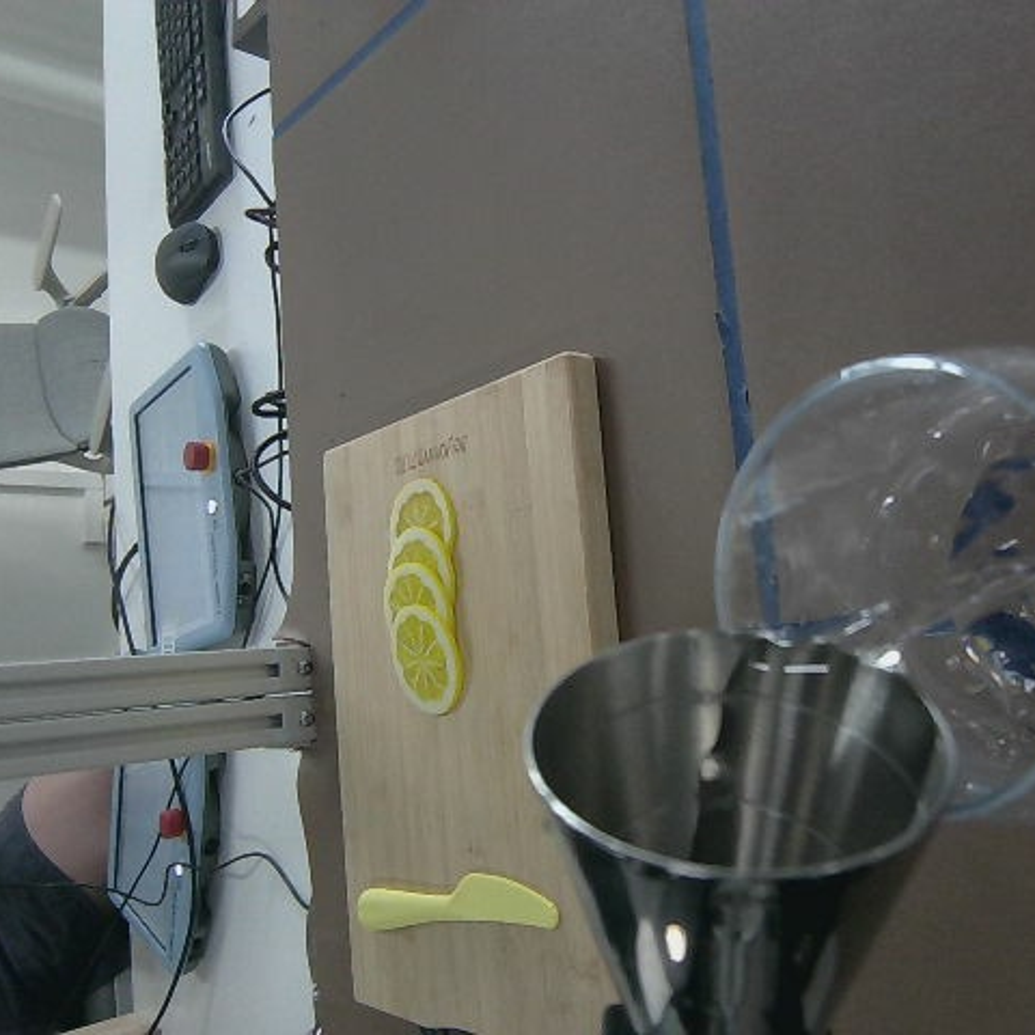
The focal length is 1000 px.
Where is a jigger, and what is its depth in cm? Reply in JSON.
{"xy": [742, 788], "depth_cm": 17.9}
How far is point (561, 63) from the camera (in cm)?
49.5
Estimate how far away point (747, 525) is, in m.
0.158
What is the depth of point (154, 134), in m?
1.194
